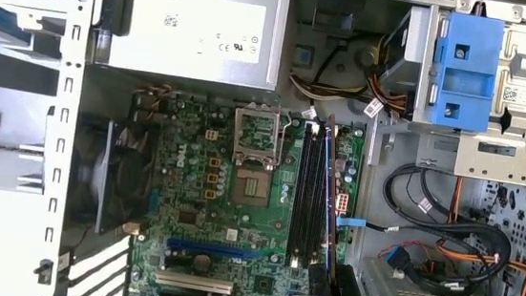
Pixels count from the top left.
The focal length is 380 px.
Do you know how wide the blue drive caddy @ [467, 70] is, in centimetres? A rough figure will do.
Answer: 5 centimetres wide.
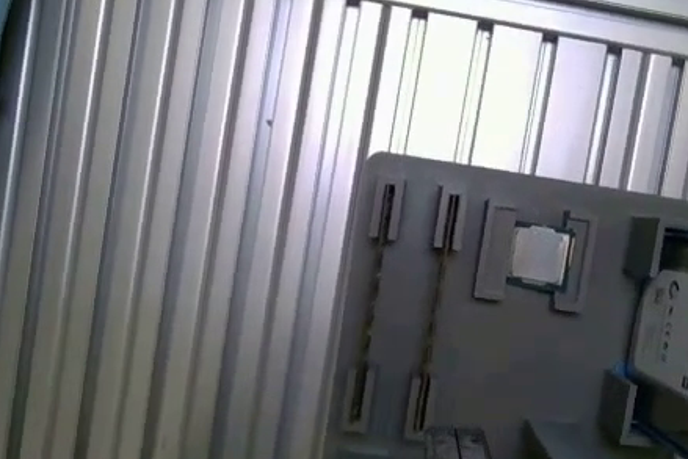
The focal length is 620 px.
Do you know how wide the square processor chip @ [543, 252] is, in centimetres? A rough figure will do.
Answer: 3 centimetres wide.
